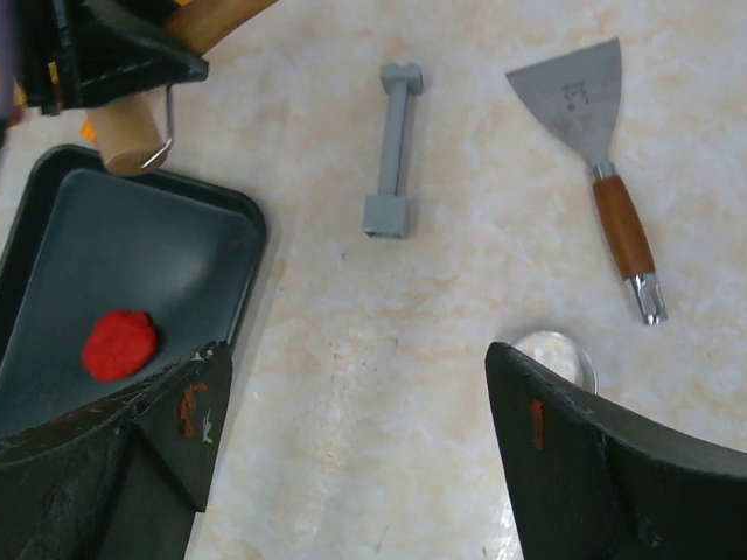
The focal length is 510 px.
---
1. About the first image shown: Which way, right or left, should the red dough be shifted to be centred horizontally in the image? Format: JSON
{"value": "right"}
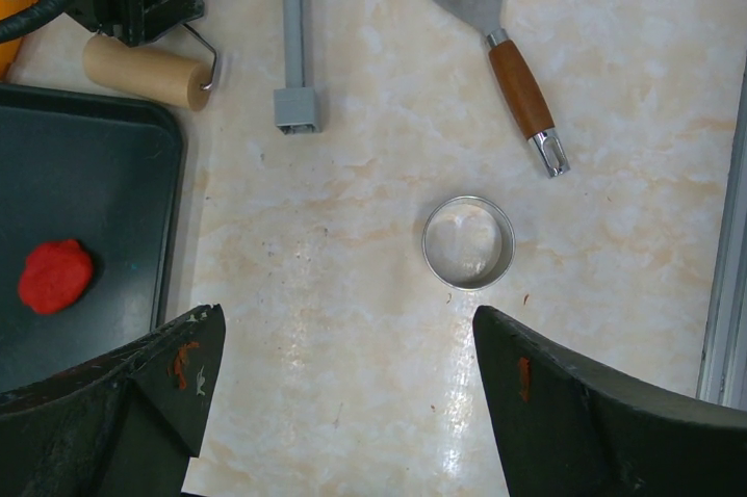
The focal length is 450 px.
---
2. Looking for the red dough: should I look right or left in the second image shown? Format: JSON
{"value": "left"}
